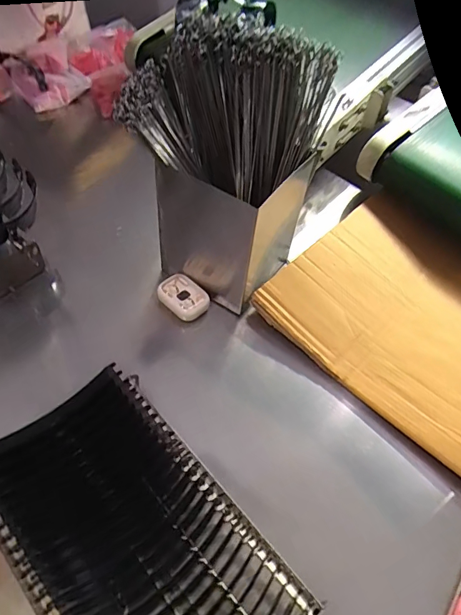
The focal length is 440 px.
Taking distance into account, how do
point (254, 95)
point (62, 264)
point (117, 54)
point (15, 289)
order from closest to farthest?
point (254, 95) < point (15, 289) < point (62, 264) < point (117, 54)

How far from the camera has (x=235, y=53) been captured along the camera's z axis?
1.692ft

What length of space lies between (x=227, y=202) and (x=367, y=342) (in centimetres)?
28.5

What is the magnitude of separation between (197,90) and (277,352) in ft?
1.207

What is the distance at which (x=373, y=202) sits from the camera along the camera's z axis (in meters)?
0.779

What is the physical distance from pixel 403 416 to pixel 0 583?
752mm

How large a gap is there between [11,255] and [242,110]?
1.232 feet

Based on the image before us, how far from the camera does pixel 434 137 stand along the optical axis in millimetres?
774

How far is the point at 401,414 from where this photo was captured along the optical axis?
587 millimetres

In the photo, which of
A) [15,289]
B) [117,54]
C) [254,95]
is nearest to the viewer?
[254,95]

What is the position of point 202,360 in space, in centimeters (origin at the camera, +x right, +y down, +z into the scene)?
(-4.6, 8.6, 70.4)

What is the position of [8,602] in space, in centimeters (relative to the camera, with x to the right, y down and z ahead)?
(-39.1, 51.9, 77.3)

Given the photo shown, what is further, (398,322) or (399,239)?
(399,239)

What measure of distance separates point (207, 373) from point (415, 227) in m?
0.431

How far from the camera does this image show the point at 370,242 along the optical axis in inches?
28.63

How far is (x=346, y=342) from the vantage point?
2.088 ft

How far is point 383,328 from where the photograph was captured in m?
0.653

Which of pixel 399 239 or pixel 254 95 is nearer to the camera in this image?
pixel 254 95

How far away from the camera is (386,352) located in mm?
635

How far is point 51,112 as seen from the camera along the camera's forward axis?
41.08 inches

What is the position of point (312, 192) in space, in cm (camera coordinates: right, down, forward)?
(16.8, -23.4, 89.7)

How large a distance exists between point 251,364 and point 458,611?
1.214 feet

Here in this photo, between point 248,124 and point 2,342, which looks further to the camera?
point 2,342
